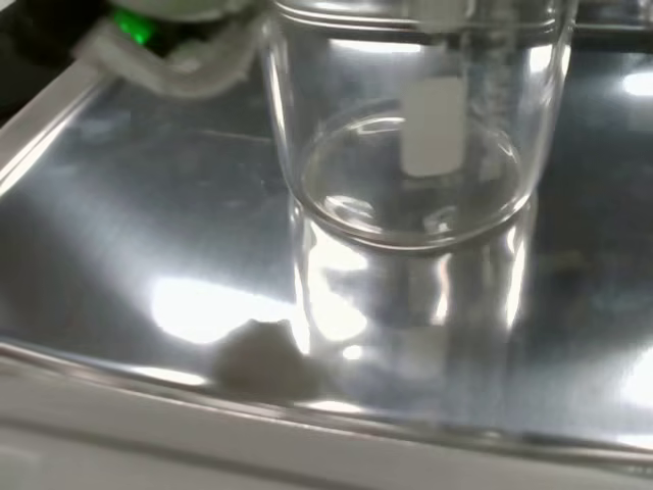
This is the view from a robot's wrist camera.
Report the depth value at the spot at pixel column 5, row 33.
Answer: Close to 381 millimetres.
